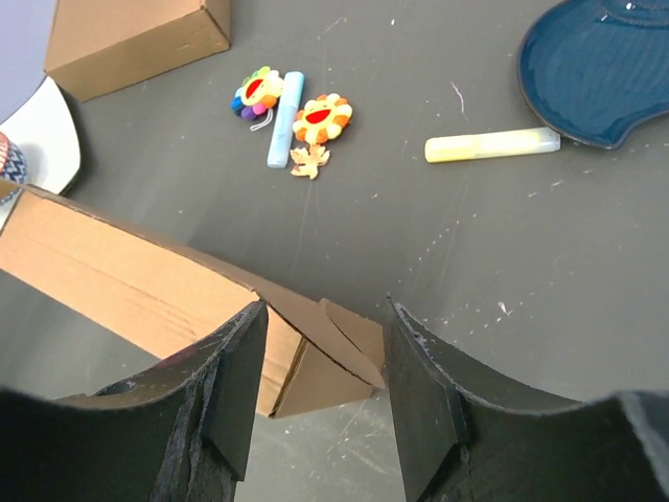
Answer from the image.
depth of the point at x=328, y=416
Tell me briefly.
Approximately 0.363 m.
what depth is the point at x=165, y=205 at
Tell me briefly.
0.499 m.
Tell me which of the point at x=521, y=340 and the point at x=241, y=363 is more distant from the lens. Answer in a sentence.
My answer is the point at x=521, y=340.
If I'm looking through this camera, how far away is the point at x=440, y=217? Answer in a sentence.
I'd estimate 0.386 m.
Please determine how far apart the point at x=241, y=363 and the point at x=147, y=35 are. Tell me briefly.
0.559 m or so.
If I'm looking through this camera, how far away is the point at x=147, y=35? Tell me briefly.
Approximately 0.519 m.
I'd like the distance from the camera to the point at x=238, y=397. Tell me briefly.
0.103 m from the camera.
